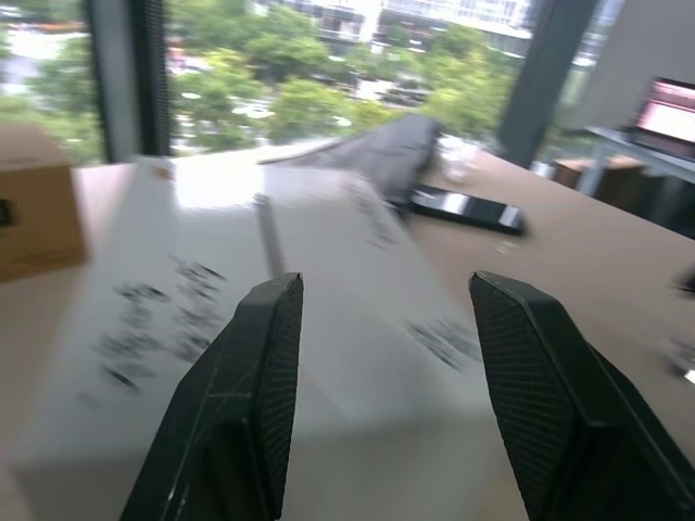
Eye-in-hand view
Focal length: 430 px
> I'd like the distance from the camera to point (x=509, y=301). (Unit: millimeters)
Along the camera's viewing axis, point (x=509, y=301) is 82 millimeters out.
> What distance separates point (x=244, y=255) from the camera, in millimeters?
The depth of point (x=244, y=255) is 163 millimeters.
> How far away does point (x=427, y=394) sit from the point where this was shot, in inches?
Along the camera's viewing axis, point (x=427, y=394) is 4.5 inches out.
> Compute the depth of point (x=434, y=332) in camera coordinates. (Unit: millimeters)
Relative to the camera, point (x=434, y=332) sits at a depth of 140 millimeters.
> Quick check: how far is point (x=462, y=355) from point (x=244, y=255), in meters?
The real-world distance between point (x=462, y=355) and point (x=244, y=255) is approximately 0.086 meters.
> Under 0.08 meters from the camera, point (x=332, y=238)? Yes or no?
no
